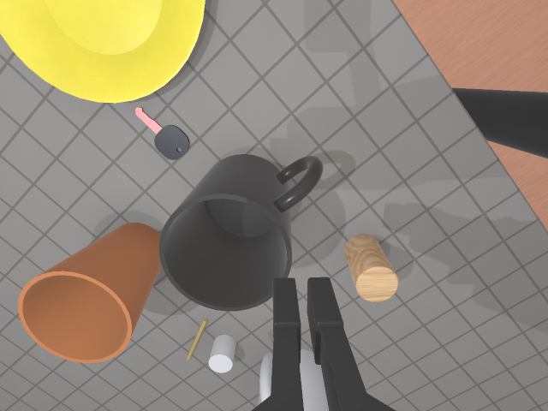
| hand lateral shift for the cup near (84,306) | 0.17 m left. |
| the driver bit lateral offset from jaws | 0.09 m left. |
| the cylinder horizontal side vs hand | Right. |
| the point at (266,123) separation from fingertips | 0.18 m. |
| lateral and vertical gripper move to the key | 0.10 m left / 0.04 m up. |
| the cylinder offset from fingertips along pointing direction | 0.11 m. |
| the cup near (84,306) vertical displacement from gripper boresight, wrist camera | 0.09 m down. |
